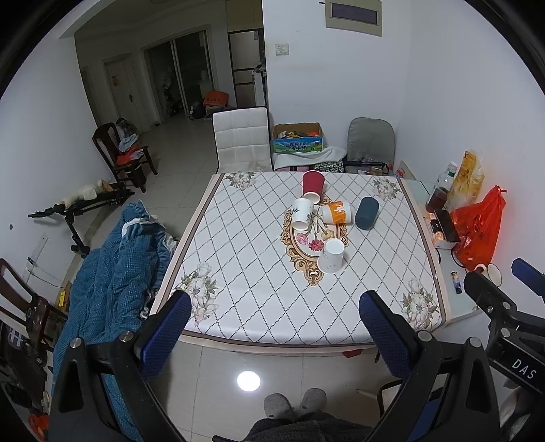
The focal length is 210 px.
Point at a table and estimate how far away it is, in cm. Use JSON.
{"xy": [238, 265], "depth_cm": 60.3}
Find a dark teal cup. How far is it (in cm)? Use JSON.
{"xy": [367, 213], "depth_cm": 64.0}
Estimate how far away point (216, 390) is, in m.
0.886
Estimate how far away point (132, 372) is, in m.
0.047
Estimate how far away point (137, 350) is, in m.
0.060
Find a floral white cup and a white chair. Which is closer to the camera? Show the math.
Floral white cup: pixel (301, 214), depth ≈ 65.1 cm
White chair: pixel (242, 139), depth ≈ 138.4 cm
Compare the depths: 65.1 < 138.4
Closer to the camera: floral white cup
